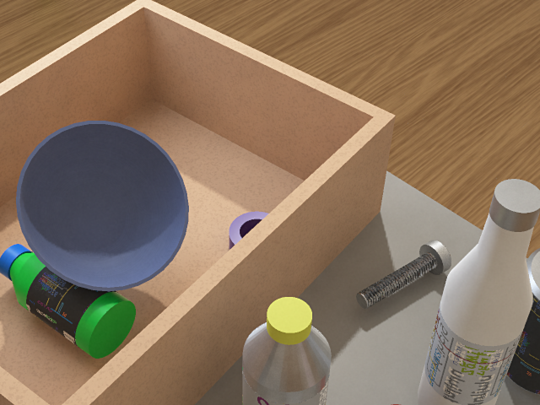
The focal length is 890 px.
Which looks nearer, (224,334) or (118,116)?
(224,334)

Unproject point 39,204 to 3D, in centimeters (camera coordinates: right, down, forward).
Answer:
(-19.0, 0.2, 73.2)

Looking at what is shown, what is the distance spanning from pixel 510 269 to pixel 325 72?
1763 mm

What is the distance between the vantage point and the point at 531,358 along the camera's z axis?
2.273 ft

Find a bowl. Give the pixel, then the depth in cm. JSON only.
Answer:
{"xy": [102, 205], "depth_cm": 76.3}

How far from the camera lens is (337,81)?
7.467 feet

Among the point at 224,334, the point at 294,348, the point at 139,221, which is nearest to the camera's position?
the point at 294,348

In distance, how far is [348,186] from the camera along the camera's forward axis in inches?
30.10

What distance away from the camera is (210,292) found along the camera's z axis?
0.637 m

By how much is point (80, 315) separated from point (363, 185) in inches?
10.63

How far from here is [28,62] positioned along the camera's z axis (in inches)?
90.49

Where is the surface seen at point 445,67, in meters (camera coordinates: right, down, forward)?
(0.458, -0.354, 2.331)

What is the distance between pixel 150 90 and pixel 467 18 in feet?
5.639

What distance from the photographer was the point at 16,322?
29.75 inches

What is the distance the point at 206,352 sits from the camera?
0.679 metres

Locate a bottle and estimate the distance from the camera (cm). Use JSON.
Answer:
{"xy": [483, 305], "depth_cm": 59.2}

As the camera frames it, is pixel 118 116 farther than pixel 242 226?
Yes

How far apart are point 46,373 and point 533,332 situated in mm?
385

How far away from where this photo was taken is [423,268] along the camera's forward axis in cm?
78.8
